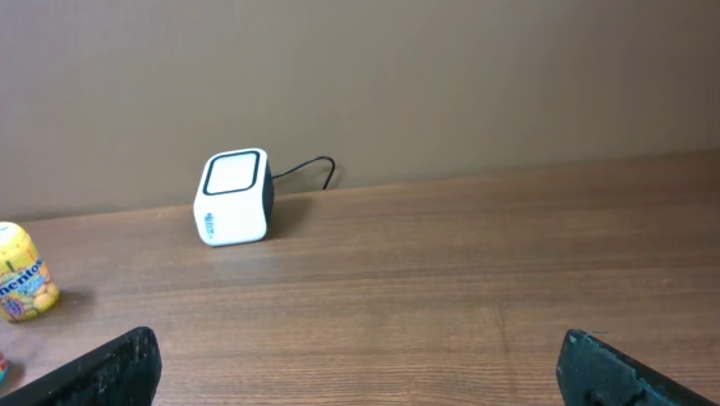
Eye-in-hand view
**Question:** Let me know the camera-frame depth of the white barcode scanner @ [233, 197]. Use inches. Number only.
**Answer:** 20.3

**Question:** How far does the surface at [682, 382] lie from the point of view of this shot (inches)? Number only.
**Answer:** 10.9

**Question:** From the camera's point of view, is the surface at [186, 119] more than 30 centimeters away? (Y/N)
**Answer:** Y.

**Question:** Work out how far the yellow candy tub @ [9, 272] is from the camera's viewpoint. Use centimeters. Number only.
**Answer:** 42.6

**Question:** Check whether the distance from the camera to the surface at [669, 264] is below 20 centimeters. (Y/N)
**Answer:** N.

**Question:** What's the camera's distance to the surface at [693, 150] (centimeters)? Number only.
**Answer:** 58.4

